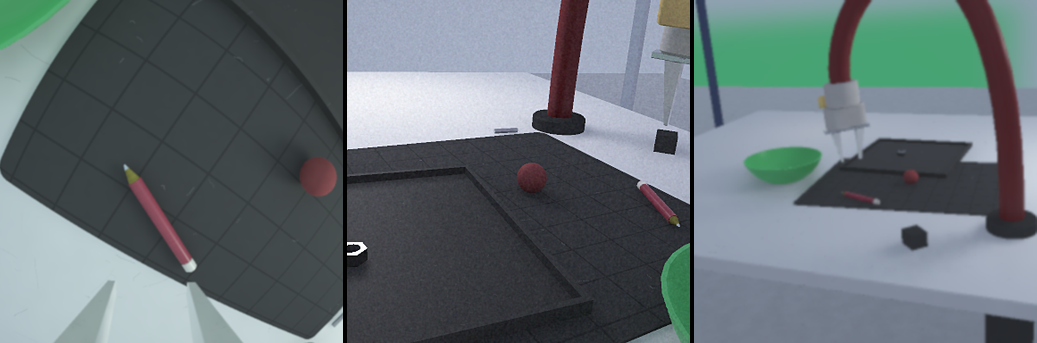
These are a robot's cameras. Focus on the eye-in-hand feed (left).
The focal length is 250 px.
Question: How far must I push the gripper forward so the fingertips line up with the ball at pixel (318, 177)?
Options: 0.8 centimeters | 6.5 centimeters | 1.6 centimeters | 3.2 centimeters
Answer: 6.5 centimeters

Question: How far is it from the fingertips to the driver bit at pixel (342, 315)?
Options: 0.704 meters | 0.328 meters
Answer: 0.328 meters

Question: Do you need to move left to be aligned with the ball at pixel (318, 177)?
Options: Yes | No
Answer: No

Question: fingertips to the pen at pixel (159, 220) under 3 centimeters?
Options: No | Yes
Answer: No

